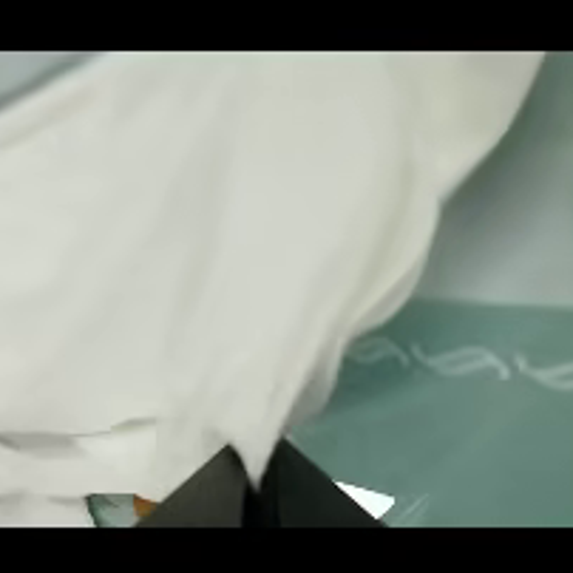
camera range to the point at (540, 163) - 184 mm
estimated depth of the point at (531, 262) - 195 mm
the point at (571, 168) depth estimate - 179 mm
viewer distance to the point at (185, 500) - 137 mm
